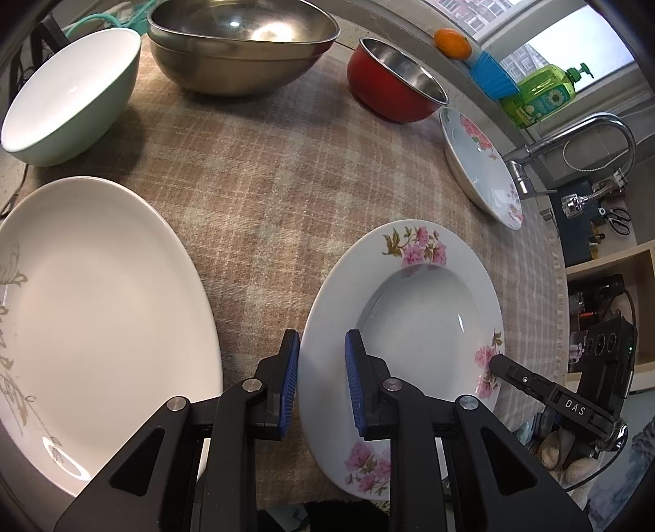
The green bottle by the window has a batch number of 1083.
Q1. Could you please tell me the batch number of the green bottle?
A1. The batch number of the green bottle is 1083.

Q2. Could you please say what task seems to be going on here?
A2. A robot or hand-held gripper seems to be handling or sorting plates and bowls on a cloth-covered surface.

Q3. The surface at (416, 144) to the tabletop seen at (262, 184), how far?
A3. 7.1 inches.

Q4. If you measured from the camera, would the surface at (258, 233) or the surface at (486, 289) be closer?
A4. The surface at (258, 233).

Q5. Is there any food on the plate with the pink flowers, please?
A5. No, there isn't

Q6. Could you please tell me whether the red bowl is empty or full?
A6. It looks empty

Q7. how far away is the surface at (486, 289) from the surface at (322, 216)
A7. 6.1 inches.

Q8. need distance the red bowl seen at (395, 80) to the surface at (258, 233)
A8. 6.7 inches.

